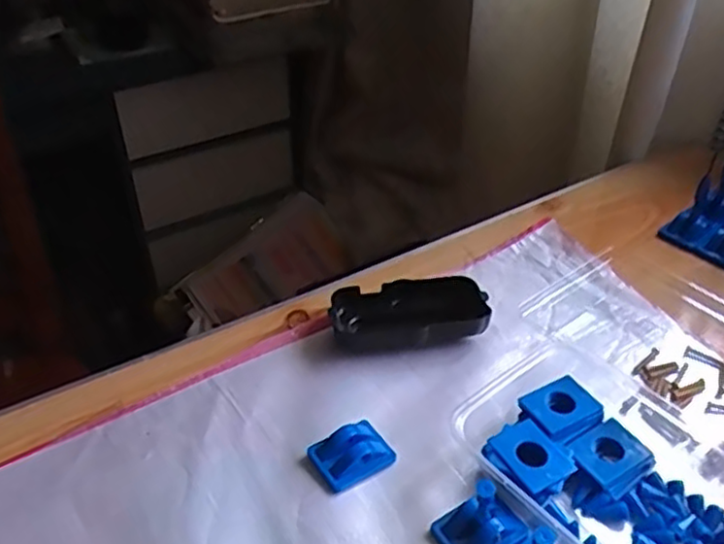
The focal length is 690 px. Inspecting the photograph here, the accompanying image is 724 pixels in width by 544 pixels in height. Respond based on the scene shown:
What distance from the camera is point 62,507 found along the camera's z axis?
1.266 ft

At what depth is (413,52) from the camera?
48.96 inches

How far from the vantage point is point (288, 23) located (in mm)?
1124

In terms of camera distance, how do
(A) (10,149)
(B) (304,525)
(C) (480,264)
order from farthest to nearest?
(A) (10,149) > (C) (480,264) > (B) (304,525)

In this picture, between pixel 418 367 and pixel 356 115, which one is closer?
pixel 418 367

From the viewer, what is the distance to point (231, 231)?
1.28 meters

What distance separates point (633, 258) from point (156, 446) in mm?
405

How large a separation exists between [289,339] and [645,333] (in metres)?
0.26

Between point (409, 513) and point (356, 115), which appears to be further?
point (356, 115)

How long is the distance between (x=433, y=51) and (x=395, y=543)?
3.374 feet

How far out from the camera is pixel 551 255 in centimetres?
57.7

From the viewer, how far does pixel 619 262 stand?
1.873 ft

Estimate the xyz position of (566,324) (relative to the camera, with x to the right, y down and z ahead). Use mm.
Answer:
(151, 39, 509)

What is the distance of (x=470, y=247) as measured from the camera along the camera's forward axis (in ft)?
1.95

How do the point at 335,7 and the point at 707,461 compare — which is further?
the point at 335,7

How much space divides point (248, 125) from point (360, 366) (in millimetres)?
836

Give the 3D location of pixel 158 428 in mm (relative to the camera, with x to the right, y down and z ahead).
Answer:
(-127, 98, 430)

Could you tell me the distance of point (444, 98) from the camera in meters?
1.25

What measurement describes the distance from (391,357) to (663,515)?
19.1cm

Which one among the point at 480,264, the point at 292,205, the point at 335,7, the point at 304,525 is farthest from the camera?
the point at 292,205

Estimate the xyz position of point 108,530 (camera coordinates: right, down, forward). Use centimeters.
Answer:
(-13.7, 14.0, 37.3)

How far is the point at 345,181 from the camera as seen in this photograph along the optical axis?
1308mm

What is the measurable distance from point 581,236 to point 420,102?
28.02 inches
